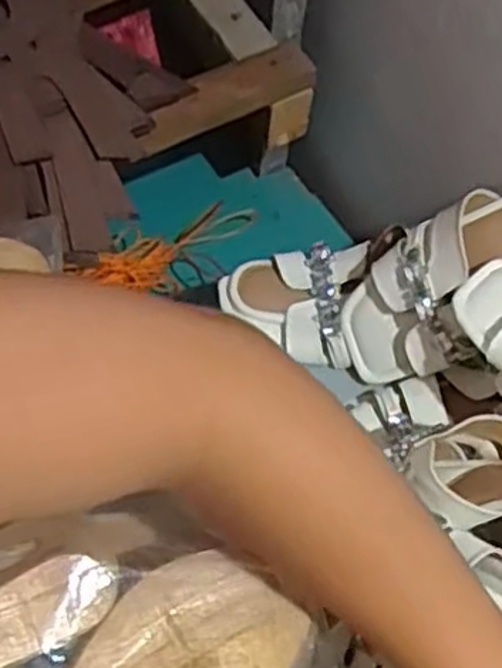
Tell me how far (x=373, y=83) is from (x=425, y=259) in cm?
31.3

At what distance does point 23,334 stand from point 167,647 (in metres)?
0.162

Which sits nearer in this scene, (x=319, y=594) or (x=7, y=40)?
(x=319, y=594)

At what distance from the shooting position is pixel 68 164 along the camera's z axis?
67.6cm

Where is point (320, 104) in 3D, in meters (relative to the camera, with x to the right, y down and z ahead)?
(0.069, -0.224, 0.906)

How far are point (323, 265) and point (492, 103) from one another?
0.783 feet

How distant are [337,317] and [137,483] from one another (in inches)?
16.21

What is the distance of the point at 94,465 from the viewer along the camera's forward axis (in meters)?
0.261

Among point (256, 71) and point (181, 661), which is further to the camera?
point (256, 71)

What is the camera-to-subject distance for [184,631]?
344 mm

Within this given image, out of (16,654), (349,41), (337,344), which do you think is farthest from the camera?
(349,41)

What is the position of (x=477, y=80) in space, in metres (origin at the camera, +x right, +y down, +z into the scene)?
(0.198, -0.218, 0.802)

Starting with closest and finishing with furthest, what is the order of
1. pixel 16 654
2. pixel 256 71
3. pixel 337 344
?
pixel 16 654
pixel 337 344
pixel 256 71

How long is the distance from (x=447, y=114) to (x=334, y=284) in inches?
9.89

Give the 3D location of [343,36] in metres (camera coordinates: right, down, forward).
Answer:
(0.085, -0.271, 0.850)

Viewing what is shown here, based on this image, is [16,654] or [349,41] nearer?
[16,654]

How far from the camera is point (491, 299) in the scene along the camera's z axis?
592 mm

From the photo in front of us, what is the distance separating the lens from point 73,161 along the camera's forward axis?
0.674 metres

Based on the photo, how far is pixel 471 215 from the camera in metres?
0.615

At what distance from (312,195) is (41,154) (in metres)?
0.375

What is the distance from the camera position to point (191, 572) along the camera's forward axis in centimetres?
35.5

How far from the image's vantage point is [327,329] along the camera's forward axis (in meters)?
0.670

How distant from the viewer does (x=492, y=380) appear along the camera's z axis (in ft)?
2.115
